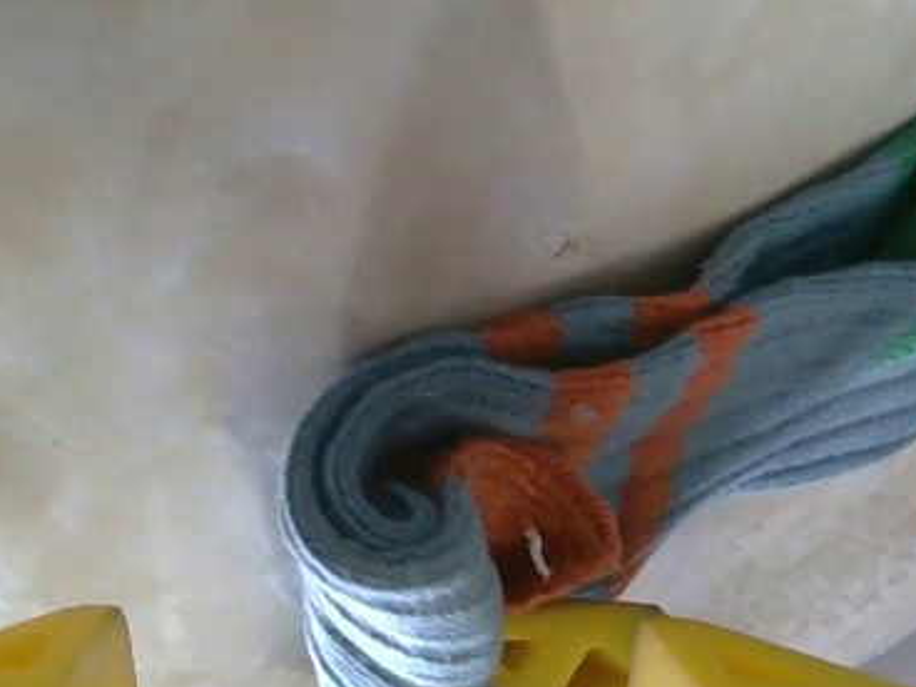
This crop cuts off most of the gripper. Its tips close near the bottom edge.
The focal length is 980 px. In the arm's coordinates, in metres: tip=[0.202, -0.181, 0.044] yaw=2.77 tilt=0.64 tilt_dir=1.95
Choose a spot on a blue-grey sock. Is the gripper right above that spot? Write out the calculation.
Blue-grey sock: at (404, 558)
Where the gripper would land: (297, 491)
Offset right in the image ≈ 0.008 m
Offset up in the image ≈ -0.005 m
Image right, in the arm's axes = (cos(yaw), sin(yaw)) = (cos(2.77), sin(2.77)) = (-0.932, 0.363)
Image up, in the arm's axes = (-sin(yaw), cos(yaw)) = (-0.363, -0.932)
Move = offset right × image right + offset up × image up = 0.008 × (-0.932, 0.363) + (-0.005) × (-0.363, -0.932) = (-0.006, 0.008) m
Target = tip + move = (0.202, -0.181) + (-0.006, 0.008) = (0.196, -0.173) m
Distance to move = √((-0.006)² + 0.008²) = 0.010 m
Lined up (within 0.02 m)? 0.010 < 0.02, so yes
